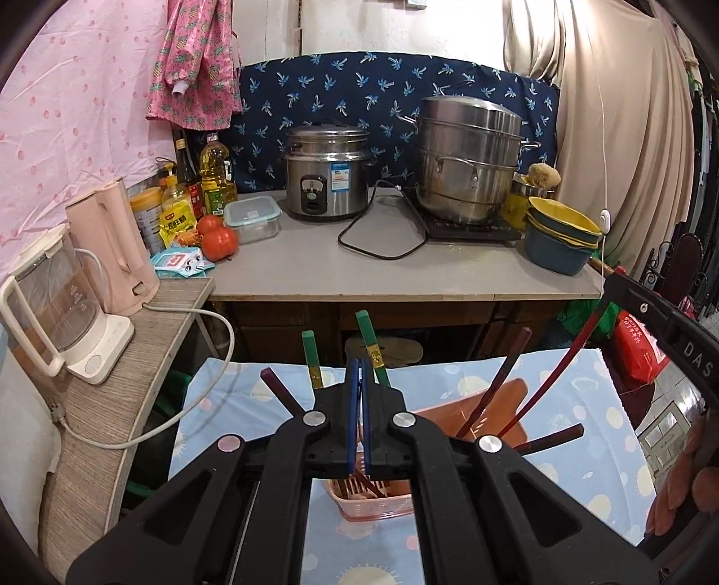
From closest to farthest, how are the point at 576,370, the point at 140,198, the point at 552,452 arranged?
the point at 552,452 → the point at 576,370 → the point at 140,198

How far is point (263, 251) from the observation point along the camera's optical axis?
0.624 metres

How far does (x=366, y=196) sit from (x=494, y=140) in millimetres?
403

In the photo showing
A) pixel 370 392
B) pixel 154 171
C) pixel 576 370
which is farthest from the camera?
pixel 154 171

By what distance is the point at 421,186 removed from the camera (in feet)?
2.265

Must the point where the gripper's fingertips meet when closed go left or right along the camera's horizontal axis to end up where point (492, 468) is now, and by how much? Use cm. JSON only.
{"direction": "right", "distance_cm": 3.7}

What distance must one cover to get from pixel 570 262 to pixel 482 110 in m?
0.433

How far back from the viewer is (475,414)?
20.2 cm

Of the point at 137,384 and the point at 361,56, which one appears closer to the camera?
the point at 137,384

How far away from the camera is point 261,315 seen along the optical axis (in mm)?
671

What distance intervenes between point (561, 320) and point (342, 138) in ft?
2.871

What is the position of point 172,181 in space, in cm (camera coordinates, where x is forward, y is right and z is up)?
(55.1, -48.4, 28.4)

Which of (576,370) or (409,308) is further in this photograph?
(409,308)

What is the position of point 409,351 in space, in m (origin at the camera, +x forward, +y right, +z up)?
(0.988, 0.182, -0.218)

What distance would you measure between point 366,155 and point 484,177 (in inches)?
12.68

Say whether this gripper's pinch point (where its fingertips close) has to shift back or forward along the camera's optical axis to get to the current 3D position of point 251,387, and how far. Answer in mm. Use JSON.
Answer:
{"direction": "forward", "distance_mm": 240}

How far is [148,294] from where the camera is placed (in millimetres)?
421

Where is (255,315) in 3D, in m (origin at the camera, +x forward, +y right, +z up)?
(0.672, -0.268, -0.060)

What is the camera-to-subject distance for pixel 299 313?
26.71 inches

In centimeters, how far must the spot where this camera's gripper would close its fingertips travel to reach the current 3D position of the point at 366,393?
3.4

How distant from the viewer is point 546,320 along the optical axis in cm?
74.9

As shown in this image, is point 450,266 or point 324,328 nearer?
point 450,266

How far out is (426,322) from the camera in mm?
699

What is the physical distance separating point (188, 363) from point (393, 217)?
69.4 cm

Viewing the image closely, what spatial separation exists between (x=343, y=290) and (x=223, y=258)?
1.035 feet

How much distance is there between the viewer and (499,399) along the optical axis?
228 mm

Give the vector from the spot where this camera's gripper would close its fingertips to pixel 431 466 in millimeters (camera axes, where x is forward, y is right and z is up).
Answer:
(-69, 19, -12)
